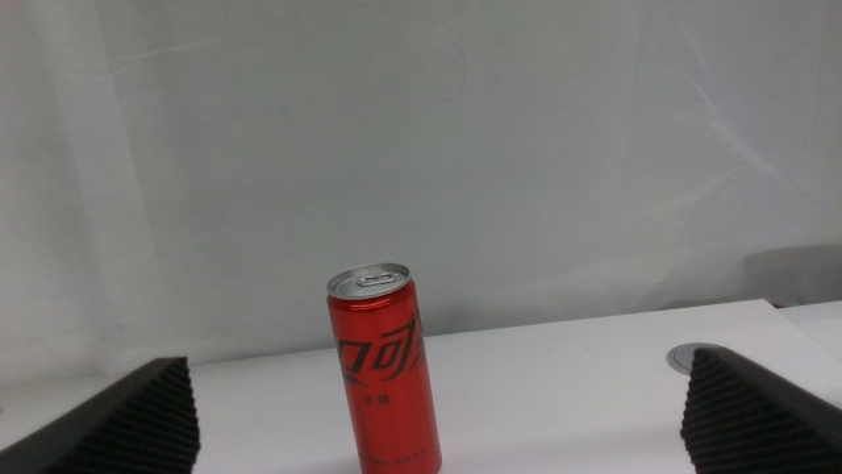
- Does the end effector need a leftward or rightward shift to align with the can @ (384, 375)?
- Pretty sure it's left.
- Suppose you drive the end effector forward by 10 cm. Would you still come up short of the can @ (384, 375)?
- Yes.
